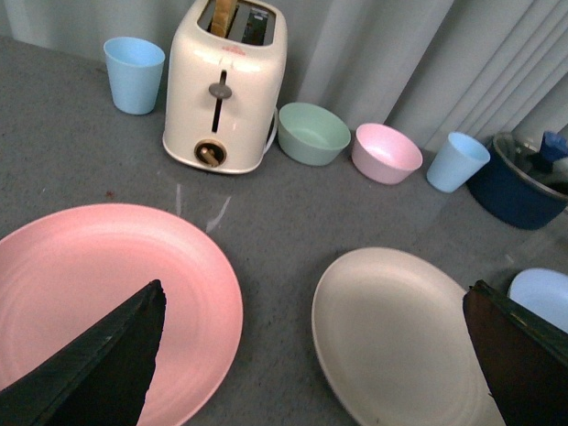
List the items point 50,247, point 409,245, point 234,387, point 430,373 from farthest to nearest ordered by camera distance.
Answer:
point 409,245
point 430,373
point 50,247
point 234,387

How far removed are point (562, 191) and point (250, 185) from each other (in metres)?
0.525

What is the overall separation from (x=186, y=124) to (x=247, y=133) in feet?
0.239

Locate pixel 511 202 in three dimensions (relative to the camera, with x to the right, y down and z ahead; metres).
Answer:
(0.383, -0.017, 0.614)

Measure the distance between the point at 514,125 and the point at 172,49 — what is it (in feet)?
2.082

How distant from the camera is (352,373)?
0.349 metres

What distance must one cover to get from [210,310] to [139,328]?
0.932 ft

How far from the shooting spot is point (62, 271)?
0.342m

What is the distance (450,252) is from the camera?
0.534 m

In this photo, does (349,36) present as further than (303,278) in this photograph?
Yes

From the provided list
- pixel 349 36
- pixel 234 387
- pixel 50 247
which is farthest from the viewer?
pixel 349 36

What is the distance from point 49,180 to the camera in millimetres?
412

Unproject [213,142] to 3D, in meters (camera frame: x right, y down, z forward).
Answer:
(-0.085, -0.085, 0.440)

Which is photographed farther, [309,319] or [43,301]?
[309,319]

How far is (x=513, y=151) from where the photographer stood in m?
0.659

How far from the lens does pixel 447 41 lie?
0.590m

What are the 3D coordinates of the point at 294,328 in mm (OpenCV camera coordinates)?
(11, 118, 373)

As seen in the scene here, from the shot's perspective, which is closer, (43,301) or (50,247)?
(43,301)

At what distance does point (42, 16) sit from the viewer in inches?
22.12

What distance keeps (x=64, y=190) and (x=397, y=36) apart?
1.695ft

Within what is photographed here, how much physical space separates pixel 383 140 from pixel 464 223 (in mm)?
196

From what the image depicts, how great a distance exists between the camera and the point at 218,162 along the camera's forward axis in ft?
1.505

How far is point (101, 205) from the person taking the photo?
37.2 centimetres
